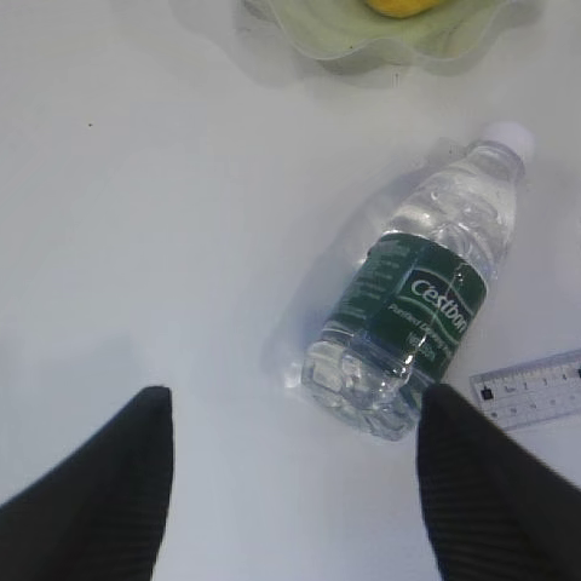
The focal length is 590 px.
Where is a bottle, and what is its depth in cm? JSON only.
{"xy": [396, 327], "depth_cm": 26.2}
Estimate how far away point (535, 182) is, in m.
0.35
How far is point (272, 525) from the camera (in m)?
0.29
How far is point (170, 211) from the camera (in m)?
0.35
